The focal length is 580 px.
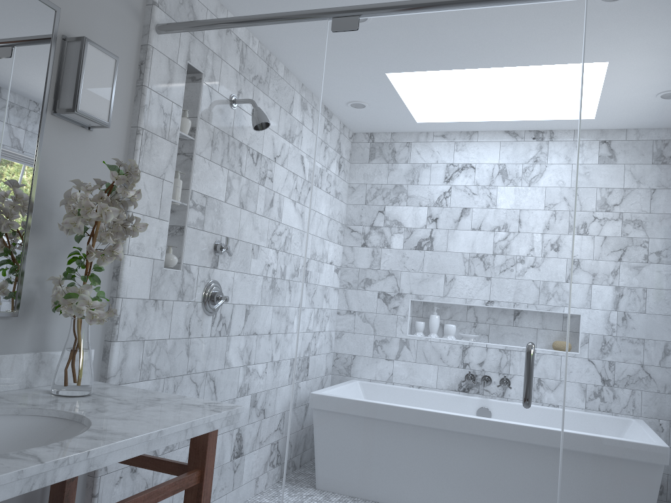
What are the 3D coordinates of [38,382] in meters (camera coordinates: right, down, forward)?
(-0.94, 0.42, 1.85)

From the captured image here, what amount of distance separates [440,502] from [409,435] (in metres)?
0.54

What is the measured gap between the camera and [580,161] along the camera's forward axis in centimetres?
634

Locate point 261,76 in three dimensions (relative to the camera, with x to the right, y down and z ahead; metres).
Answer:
(-0.81, -1.93, 6.41)

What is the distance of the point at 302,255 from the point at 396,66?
2.30 m

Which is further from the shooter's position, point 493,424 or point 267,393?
point 267,393

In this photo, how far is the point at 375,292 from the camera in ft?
20.3

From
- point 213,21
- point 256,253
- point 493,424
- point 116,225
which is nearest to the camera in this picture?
point 116,225

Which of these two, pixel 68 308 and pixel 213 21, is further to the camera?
pixel 213 21

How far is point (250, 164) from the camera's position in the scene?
5.94m

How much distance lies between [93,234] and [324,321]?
4297 millimetres

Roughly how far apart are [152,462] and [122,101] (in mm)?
1284

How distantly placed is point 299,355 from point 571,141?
12.5 ft

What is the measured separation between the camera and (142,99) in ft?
7.26

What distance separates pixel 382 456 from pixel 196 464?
3242 mm

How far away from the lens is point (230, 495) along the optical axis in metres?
4.59

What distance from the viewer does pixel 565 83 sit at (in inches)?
259

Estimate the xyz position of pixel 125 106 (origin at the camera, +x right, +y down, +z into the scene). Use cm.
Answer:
(-79, -54, 218)

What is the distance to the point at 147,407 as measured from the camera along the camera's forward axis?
170 cm

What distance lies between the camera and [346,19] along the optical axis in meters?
1.99

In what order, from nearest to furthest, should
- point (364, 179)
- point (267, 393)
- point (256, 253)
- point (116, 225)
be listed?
point (116, 225) < point (267, 393) < point (256, 253) < point (364, 179)

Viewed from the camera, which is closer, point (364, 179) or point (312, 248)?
point (312, 248)

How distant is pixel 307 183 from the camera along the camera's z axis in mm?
6337
